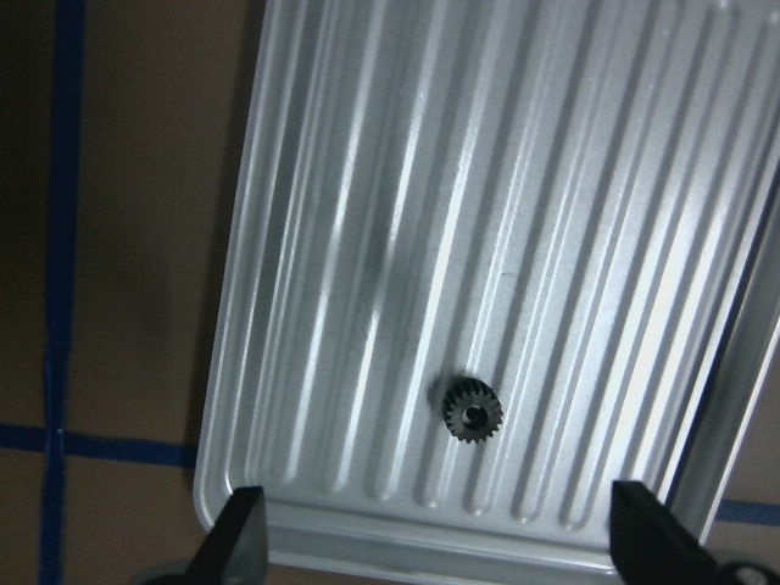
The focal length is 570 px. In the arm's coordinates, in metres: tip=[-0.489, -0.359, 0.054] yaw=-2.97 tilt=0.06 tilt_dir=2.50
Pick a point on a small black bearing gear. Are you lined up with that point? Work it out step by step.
Small black bearing gear: at (472, 407)
Going straight down, the gripper lands at: (416, 417)
Gap right in the picture: about 0.020 m
Gap up in the picture: about 0.007 m
Picture right, in the arm's axes = (cos(yaw), sin(yaw)) = (cos(-2.97), sin(-2.97)) = (-0.985, -0.171)
Picture up, in the arm's axes = (-sin(yaw), cos(yaw)) = (0.171, -0.985)
Move = gap right * picture right + gap up * picture up = 0.020 * (-0.985, -0.171) + 0.007 * (0.171, -0.985) = (-0.019, -0.010) m
Target = tip + move = (-0.489, -0.359) + (-0.019, -0.010) = (-0.508, -0.369) m
Length of the move = sqrt((-0.019)^2 + (-0.010)^2) = 0.021 m
Lined up (within 0.02 m)? 0.021 >= 0.02, so no
